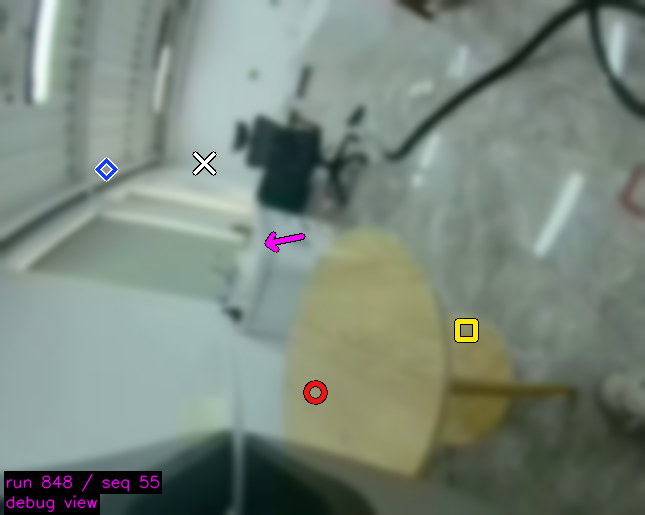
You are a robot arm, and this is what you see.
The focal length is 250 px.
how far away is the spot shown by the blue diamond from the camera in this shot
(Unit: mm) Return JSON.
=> {"answer_mm": 2670}
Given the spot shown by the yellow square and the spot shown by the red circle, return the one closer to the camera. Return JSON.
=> {"answer": "spot shown by the red circle"}
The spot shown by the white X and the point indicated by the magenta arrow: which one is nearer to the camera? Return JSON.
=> {"answer": "point indicated by the magenta arrow"}
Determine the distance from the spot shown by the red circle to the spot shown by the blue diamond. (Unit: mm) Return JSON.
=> {"answer_mm": 3967}
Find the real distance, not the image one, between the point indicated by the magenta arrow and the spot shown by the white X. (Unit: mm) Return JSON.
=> {"answer_mm": 4461}
